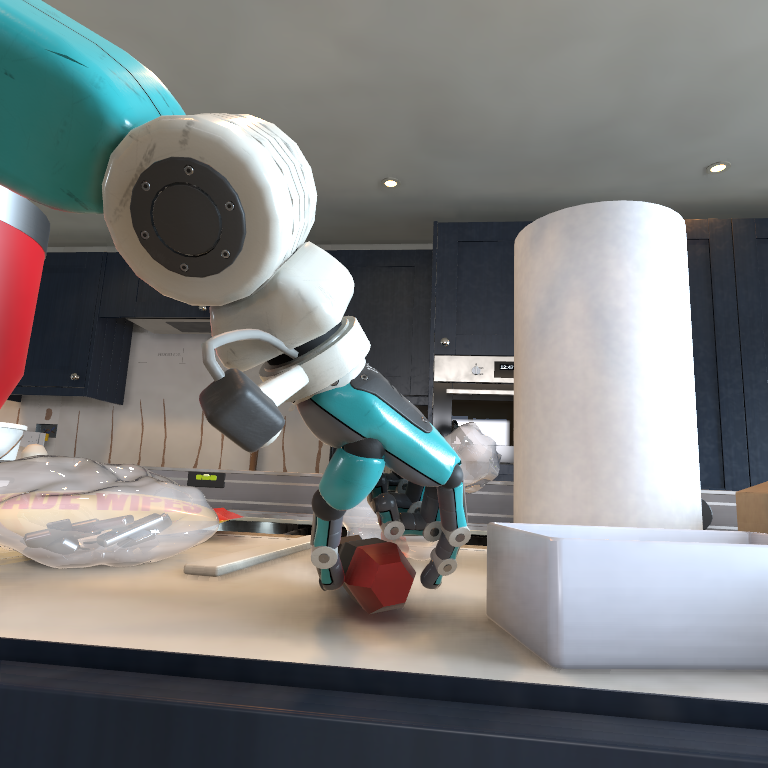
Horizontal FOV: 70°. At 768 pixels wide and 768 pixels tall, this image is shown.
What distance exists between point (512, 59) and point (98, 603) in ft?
6.260

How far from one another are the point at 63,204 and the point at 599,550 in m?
0.204

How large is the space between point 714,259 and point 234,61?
1955mm

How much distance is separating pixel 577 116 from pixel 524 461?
1940mm

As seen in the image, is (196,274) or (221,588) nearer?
(196,274)

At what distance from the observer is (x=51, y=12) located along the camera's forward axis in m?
0.179

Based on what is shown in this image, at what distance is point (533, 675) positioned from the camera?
0.546ft

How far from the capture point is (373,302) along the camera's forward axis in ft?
8.797

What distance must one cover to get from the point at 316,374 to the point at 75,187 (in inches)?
3.76

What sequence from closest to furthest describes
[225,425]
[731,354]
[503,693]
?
[225,425] < [503,693] < [731,354]

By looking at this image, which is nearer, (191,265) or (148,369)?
(191,265)

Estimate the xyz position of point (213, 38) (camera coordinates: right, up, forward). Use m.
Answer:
(-0.518, 1.050, 1.675)

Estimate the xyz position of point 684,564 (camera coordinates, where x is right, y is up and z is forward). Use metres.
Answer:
(0.099, -0.060, 0.182)

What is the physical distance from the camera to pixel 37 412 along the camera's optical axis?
10.254 feet

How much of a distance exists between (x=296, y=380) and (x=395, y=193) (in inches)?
98.43

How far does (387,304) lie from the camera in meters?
2.671

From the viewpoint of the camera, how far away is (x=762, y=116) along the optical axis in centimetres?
191.0

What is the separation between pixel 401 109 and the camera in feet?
6.418

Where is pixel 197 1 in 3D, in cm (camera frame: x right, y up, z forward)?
(-52.3, 107.3, 154.7)

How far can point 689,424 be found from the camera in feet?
1.212

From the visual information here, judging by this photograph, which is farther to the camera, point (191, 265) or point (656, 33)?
point (656, 33)

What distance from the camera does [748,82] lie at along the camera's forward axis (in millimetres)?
1757

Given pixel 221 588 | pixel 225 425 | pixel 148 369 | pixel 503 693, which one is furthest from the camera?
pixel 148 369
